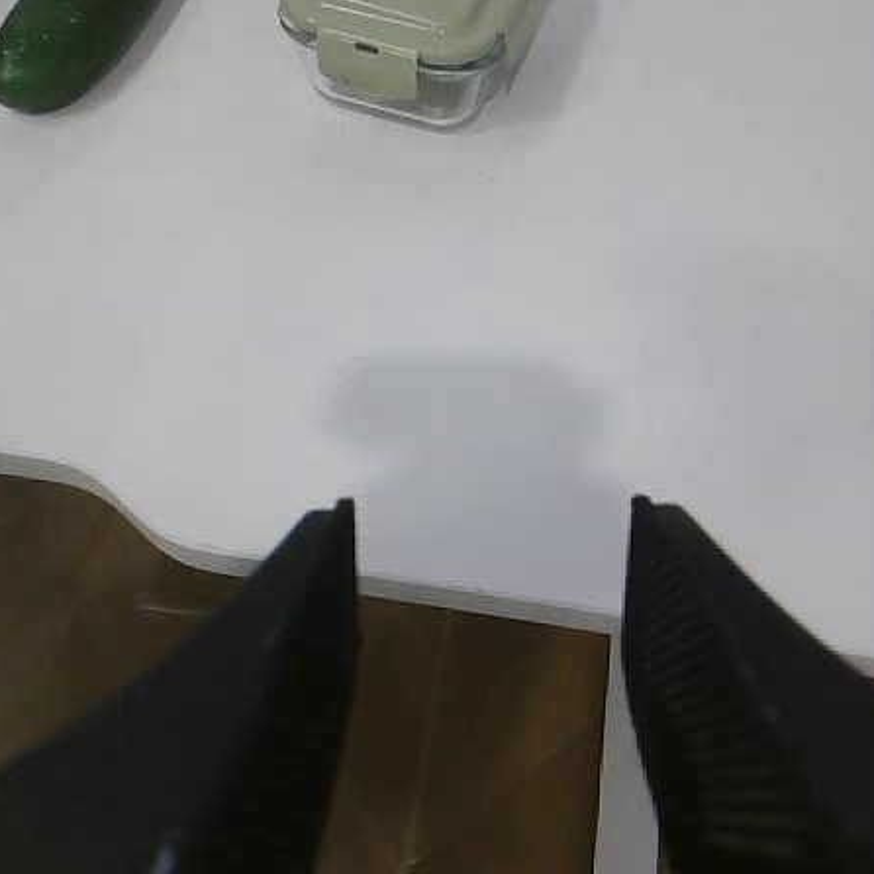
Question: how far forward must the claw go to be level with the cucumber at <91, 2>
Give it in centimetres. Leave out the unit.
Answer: 37.7

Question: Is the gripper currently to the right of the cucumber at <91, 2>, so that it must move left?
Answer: Yes

